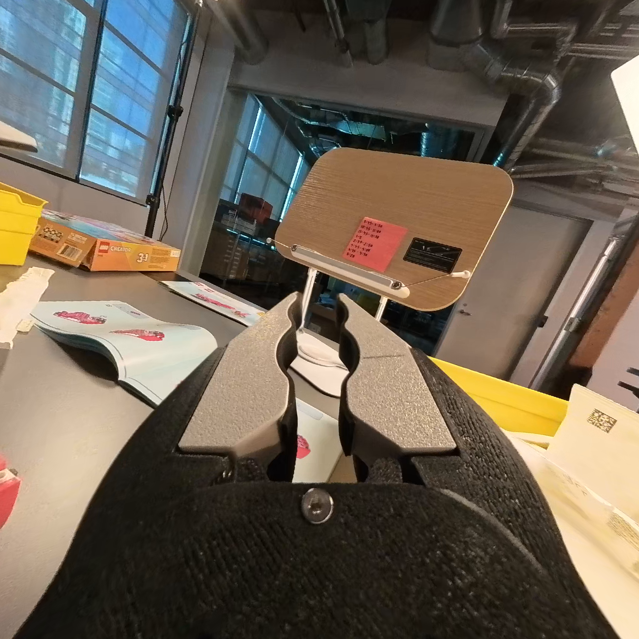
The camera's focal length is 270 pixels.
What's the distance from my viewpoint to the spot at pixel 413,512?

4.9cm

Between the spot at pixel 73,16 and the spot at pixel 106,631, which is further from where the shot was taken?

the spot at pixel 73,16

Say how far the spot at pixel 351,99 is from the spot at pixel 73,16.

239.6cm

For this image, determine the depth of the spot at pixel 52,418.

18.0cm

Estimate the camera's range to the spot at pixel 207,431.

6.8cm

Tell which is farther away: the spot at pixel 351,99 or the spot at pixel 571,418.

the spot at pixel 351,99

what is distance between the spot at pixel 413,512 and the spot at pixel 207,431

5.0cm

